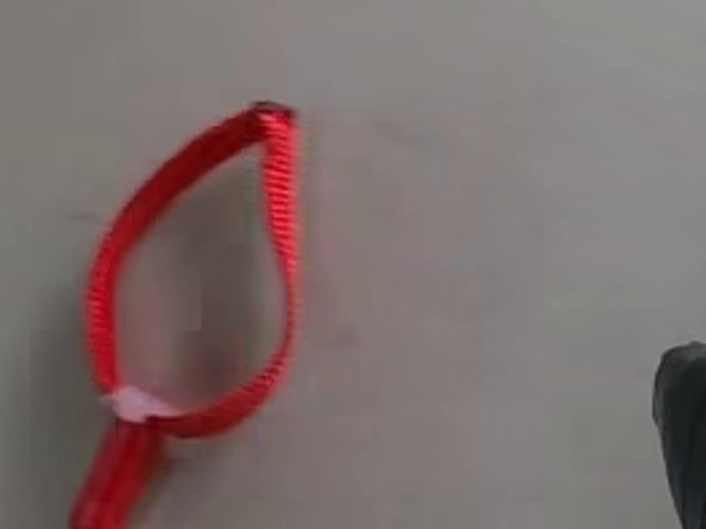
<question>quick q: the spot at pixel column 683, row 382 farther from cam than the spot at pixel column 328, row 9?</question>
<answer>No.</answer>
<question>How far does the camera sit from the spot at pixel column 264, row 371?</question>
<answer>14.7 centimetres.</answer>
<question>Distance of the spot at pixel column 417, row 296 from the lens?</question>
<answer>15.6 centimetres.</answer>
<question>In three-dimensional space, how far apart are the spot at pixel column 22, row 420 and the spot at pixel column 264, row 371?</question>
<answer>3.6 centimetres.</answer>
